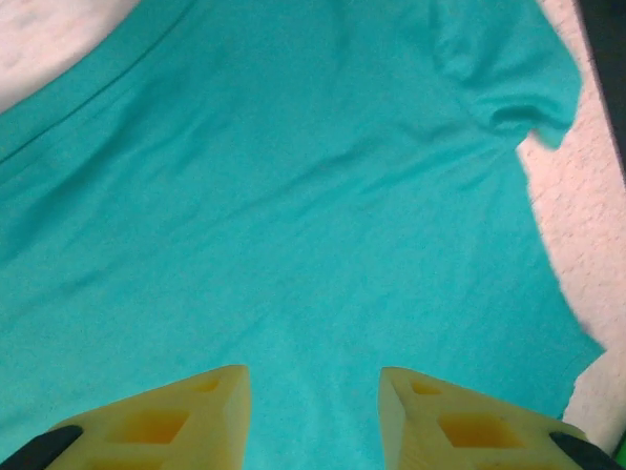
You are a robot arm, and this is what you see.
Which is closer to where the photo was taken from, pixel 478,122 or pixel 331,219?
That would be pixel 331,219.

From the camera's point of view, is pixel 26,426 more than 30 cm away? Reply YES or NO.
NO

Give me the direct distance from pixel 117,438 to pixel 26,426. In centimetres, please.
Around 15.1 cm.

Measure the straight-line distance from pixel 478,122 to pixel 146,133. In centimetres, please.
About 21.5 cm, straight-line.

